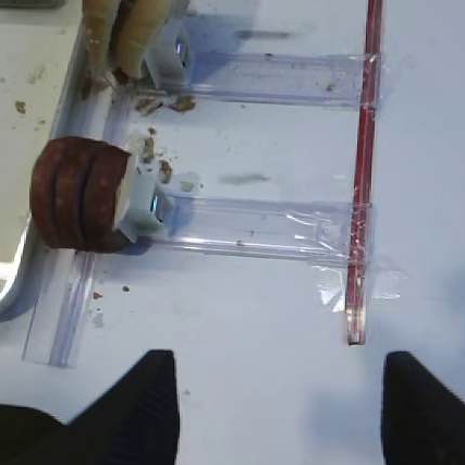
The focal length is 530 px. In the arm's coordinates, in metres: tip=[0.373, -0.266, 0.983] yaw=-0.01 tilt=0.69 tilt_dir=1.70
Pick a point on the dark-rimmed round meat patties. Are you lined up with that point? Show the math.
Dark-rimmed round meat patties: at (78, 208)
Where the gripper would land if it went straight down: (312, 388)
Error right in the picture ≈ -0.118 m
Error up in the picture ≈ 0.088 m
Picture right, in the arm's axes = (cos(yaw), sin(yaw)) = (cos(-0.01), sin(-0.01)) = (1.000, -0.010)
Picture up, in the arm's axes = (-sin(yaw), cos(yaw)) = (0.010, 1.000)
Move = error right × picture right + error up × picture up = -0.118 × (1.000, -0.010) + 0.088 × (0.010, 1.000) = (-0.117, 0.089) m
New position = tip + move = (0.373, -0.266) + (-0.117, 0.089) = (0.256, -0.177) m
Length of the move = √((-0.117)² + 0.089²) = 0.147 m
Lined up (within 0.02 m)? 0.147 ≥ 0.02, so no
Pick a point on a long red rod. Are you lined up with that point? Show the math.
Long red rod: at (363, 163)
Where the gripper would land if it went straight down: (312, 388)
Error right in the picture ≈ 0.034 m
Error up in the picture ≈ 0.138 m
Picture right, in the arm's axes = (cos(yaw), sin(yaw)) = (cos(-0.01), sin(-0.01)) = (1.000, -0.010)
Picture up, in the arm's axes = (-sin(yaw), cos(yaw)) = (0.010, 1.000)
Move = error right × picture right + error up × picture up = 0.034 × (1.000, -0.010) + 0.138 × (0.010, 1.000) = (0.035, 0.138) m
New position = tip + move = (0.373, -0.266) + (0.035, 0.138) = (0.408, -0.128) m
Length of the move = √(0.035² + 0.138²) = 0.142 m
Lined up (within 0.02 m)? 0.142 ≥ 0.02, so no
